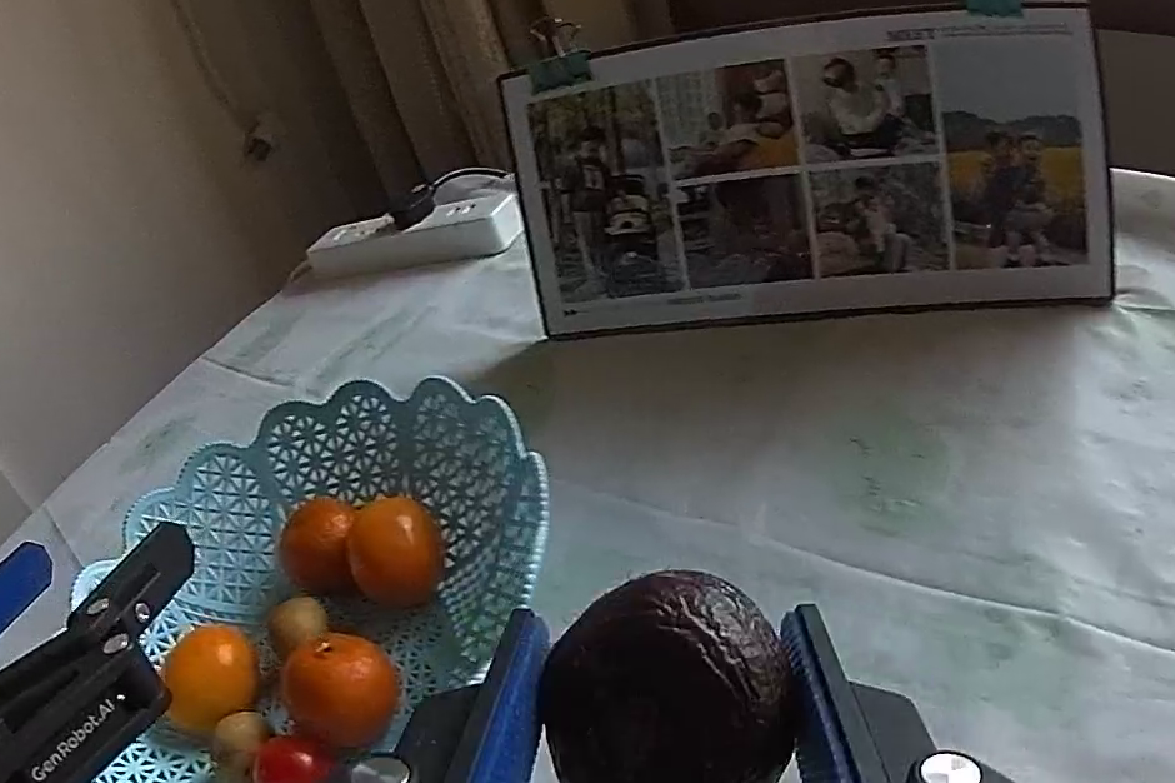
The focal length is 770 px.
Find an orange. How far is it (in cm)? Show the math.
Pixel: (396, 542)
Opposite edges: (395, 497), (395, 606)
Span in pixels = 606 - 497 = 109 px
Physical span ~ 4.0 cm
Distance from the camera = focal length * physical span / span in pixels = 770 * 4.0 / 109 = 28.3 cm
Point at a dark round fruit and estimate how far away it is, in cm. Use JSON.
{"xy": [668, 693], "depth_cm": 10.1}
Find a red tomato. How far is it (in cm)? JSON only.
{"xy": [293, 767], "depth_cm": 20.1}
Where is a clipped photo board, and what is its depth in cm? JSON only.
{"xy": [875, 163], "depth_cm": 32.8}
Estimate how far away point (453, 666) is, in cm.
25.0
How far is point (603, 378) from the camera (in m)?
0.368
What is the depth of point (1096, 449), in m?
0.255
